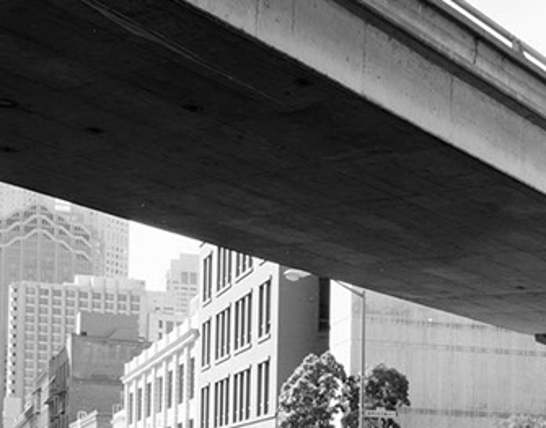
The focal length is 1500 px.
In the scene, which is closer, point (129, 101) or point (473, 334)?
point (129, 101)

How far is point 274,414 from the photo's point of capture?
76.3 m

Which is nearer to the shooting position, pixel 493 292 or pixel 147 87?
pixel 147 87

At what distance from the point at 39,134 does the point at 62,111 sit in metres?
1.66

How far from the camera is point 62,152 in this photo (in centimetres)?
2680

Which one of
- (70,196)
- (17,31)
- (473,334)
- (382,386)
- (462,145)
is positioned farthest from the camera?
(473,334)

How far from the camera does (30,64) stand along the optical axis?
21.5 meters

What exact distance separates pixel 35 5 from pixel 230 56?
10.0ft

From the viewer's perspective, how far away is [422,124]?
80.7ft

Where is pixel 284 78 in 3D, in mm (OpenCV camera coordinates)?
(168, -1992, 22122)

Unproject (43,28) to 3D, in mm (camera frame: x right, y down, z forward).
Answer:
(-3016, -2449, 20007)

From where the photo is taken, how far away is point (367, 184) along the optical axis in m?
28.4

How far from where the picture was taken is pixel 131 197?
30484 millimetres

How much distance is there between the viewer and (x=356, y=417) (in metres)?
61.9

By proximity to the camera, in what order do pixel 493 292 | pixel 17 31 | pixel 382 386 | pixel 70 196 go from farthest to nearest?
1. pixel 382 386
2. pixel 493 292
3. pixel 70 196
4. pixel 17 31

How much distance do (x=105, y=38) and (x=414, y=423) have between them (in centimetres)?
5065

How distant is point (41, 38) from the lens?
20375 millimetres

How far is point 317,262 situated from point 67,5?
63.3ft

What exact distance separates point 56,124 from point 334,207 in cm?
761

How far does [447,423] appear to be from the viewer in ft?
227

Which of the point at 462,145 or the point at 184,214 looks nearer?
the point at 462,145

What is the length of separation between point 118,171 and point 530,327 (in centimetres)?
2345

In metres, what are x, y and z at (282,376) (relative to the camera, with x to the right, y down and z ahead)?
(0.51, 8.22, 76.22)
